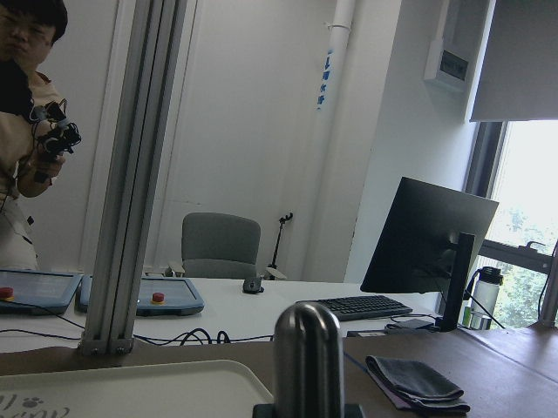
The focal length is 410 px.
**What distance is there between the spot at (367, 160) and the spot at (41, 339)?
Options: 1.958 m | 1.286 m | 4.537 m | 2.981 m**
1.958 m

**Camera-to-spot at (41, 339) range?
Options: 1.687 m | 0.793 m**
0.793 m

**What distance is there between the spot at (300, 132) and the spot at (112, 313)?
Options: 4.994 m | 2.504 m**
2.504 m

**Along the viewing direction, how far away is the spot at (403, 71)?
Options: 1.148 m | 0.551 m | 2.391 m**
2.391 m

**Could you estimate how much farther the spot at (300, 132) is from the camera than the spot at (112, 313)?
Options: 1.125 m | 0.254 m | 2.370 m | 0.534 m**
2.370 m

**Does the spot at (367, 160) or the spot at (436, 225) sit farther from the camera?
Options: the spot at (436, 225) | the spot at (367, 160)**
the spot at (367, 160)

**If I'm looking through this camera, how far away is the spot at (168, 75)?
Options: 0.546 m | 1.017 m**
0.546 m

